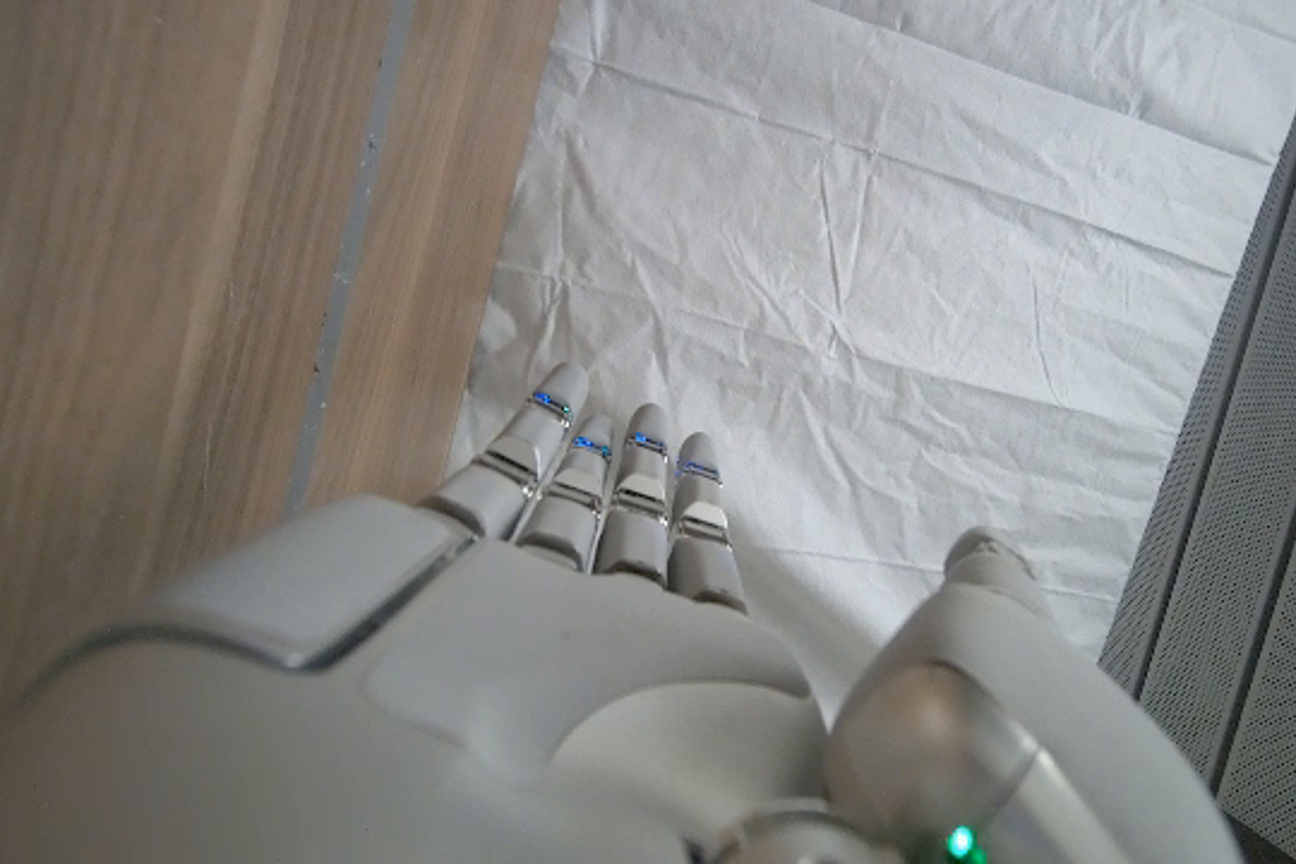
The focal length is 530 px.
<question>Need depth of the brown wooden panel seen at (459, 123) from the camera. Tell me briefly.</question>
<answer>The camera sees the brown wooden panel seen at (459, 123) at a depth of 35.0 cm.</answer>
